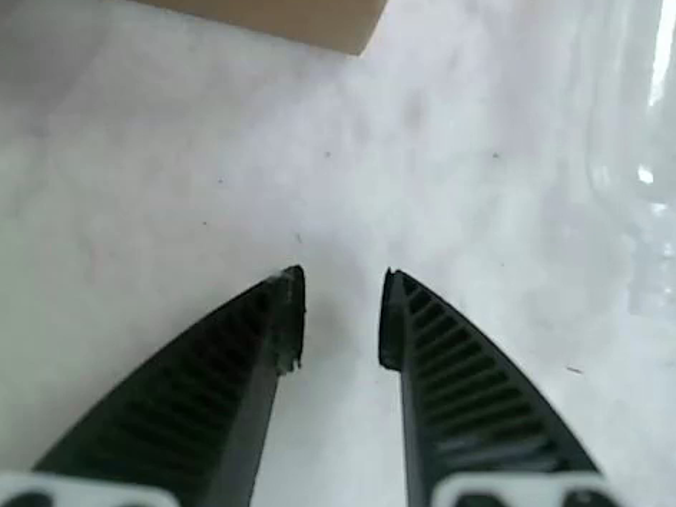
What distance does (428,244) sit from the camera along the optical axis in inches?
7.16

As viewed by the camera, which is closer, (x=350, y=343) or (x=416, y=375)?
(x=416, y=375)

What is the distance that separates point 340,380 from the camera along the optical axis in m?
0.18

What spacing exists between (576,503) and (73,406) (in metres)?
0.13

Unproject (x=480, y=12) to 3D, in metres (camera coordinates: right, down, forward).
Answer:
(0.042, -0.072, 0.188)

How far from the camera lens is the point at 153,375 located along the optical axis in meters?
0.11

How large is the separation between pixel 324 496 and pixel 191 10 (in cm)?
13.2

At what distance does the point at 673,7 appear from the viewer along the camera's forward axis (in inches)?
7.47

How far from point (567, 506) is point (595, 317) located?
0.389 feet

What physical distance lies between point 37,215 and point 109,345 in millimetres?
40

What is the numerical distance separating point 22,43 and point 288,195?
0.08 meters

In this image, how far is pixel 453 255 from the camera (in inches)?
7.17

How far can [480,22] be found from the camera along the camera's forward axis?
0.617 feet

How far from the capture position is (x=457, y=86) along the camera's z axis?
18.6cm

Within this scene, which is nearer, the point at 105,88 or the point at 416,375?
the point at 416,375

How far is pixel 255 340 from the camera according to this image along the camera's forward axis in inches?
4.66

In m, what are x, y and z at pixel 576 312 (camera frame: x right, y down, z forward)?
(0.068, 0.017, 0.185)

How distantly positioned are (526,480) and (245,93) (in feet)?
0.43

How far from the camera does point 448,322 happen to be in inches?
4.79

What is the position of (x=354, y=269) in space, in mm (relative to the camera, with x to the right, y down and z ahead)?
(5, 5, 179)
